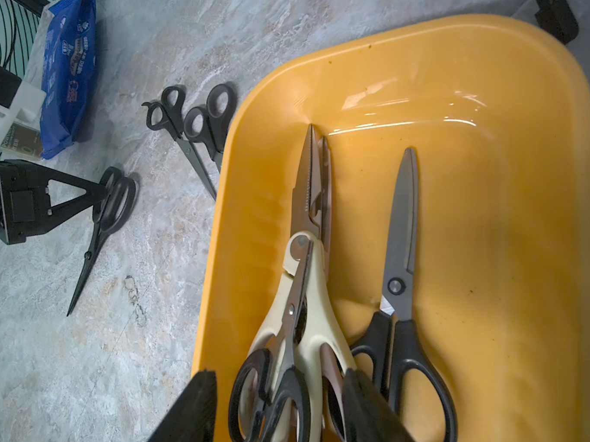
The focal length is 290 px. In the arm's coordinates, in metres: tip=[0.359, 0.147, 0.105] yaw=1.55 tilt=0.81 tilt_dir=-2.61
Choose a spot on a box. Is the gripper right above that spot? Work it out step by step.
Box: pixel (524, 233)
Where the gripper would land: (335, 348)
Gap right in the image ≈ 0.088 m
Gap up in the image ≈ 0.054 m
Image right, in the arm's axes = (cos(yaw), sin(yaw)) = (cos(1.55), sin(1.55)) = (0.021, 1.000)
Image up, in the arm's axes = (-sin(yaw), cos(yaw)) = (-1.000, 0.021)
Move = gap right × image right + gap up × image up = 0.088 × (0.021, 1.000) + 0.054 × (-1.000, 0.021) = (-0.052, 0.089) m
New position = tip + move = (0.359, 0.147) + (-0.052, 0.089) = (0.307, 0.236) m
Distance to move = √((-0.052)² + 0.089²) = 0.103 m
Lined up (within 0.02 m)? 0.103 ≥ 0.02, so no
